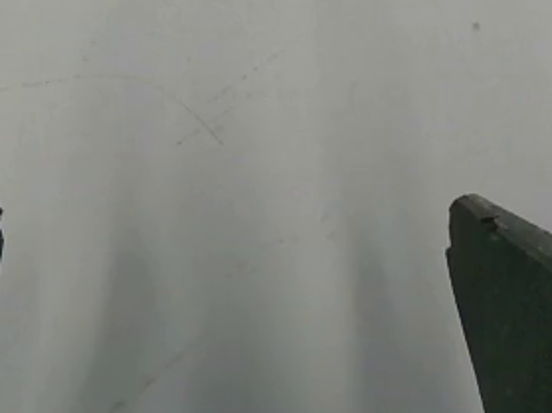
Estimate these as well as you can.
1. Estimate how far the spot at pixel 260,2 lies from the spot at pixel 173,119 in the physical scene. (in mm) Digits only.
52
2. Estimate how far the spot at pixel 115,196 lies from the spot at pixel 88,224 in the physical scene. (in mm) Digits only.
12
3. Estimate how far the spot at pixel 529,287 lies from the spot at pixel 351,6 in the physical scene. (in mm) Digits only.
163
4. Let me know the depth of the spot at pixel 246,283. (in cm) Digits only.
22.1
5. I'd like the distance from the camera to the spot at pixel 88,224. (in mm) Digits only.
228
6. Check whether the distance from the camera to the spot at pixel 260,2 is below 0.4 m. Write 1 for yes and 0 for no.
1
